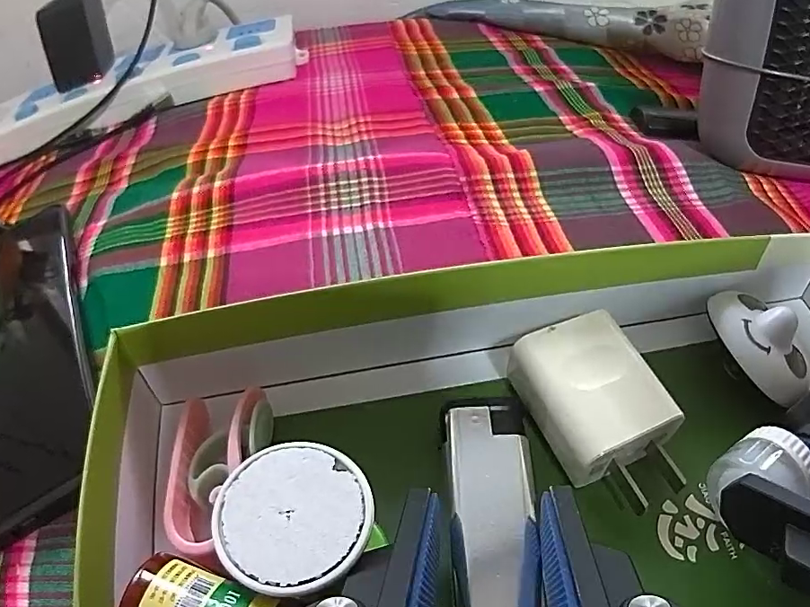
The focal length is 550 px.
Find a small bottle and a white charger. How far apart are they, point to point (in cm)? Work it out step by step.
Small bottle: at (772, 453), depth ~ 12.2 cm
White charger: at (587, 388), depth ~ 13.8 cm
Gap across the image ~ 4.8 cm
Depth gap = 13.8 - 12.2 = 1.6 cm
Total distance = sqrt(gap across the image**2 + depth gap**2) = sqrt(4.8**2 + 1.6**2) = 5.1 cm
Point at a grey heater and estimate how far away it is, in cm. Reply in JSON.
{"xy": [807, 23], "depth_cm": 18.4}
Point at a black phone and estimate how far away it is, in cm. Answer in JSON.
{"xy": [14, 364], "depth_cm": 14.4}
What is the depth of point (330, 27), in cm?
38.2
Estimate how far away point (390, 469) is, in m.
0.142
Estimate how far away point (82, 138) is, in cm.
25.9
